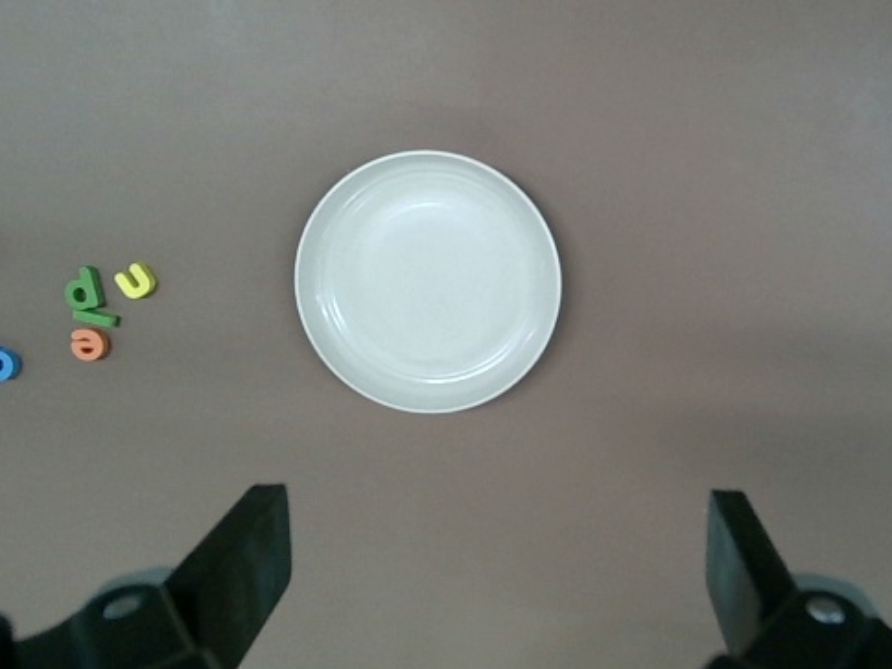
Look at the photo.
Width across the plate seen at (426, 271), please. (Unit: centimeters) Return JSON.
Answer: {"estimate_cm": 19.9}
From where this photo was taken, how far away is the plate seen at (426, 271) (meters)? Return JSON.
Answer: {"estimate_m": 0.550}
